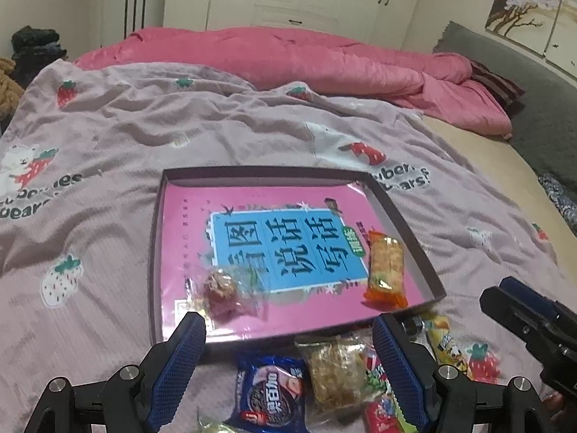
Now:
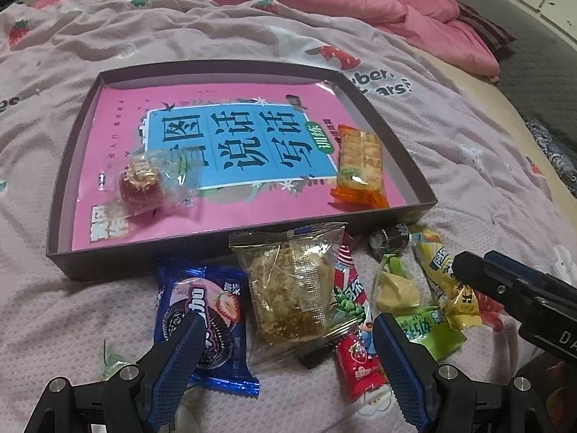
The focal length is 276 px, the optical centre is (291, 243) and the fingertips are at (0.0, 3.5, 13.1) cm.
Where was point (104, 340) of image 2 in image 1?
[196, 407]
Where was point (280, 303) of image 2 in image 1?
[331, 384]
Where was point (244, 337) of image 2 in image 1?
[303, 405]
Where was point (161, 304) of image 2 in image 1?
[244, 383]
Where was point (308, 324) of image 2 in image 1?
[348, 397]
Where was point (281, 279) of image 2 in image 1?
[332, 368]
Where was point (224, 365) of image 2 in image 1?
[289, 424]
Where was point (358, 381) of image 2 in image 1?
out of view
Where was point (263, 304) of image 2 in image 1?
[320, 384]
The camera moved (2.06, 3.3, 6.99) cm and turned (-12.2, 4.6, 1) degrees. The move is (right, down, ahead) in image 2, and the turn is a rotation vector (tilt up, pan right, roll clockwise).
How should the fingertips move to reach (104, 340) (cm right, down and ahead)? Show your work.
In image 1: (196, 407)
Lens distortion: too large to triangulate
Depth ≈ 12.6 cm
Right of the camera ≈ -10.9 cm
Down from the camera ≈ 5.6 cm
Offset = (right, down, depth) - fingertips = (-10.9, 5.6, 12.6) - (0.0, 3.5, 13.1) = (-10.9, 2.1, -0.5) cm
Would closing now pinch that exact spot? no
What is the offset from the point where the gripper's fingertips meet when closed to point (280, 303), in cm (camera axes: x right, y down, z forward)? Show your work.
In image 1: (331, 384)
Lens distortion: too large to triangulate
Depth ≈ 13.4 cm
Right of the camera = (x - centre x) × depth / focal length = (280 - 291) × 13.4 / 276 = -0.5 cm
Down from the camera = (y - centre y) × depth / focal length = (303 - 243) × 13.4 / 276 = 2.9 cm
Offset = (right, down, depth) - fingertips = (-0.5, 2.9, 13.4) - (0.0, 3.5, 13.1) = (-0.5, -0.6, 0.3) cm
Would closing now pinch that exact spot? yes
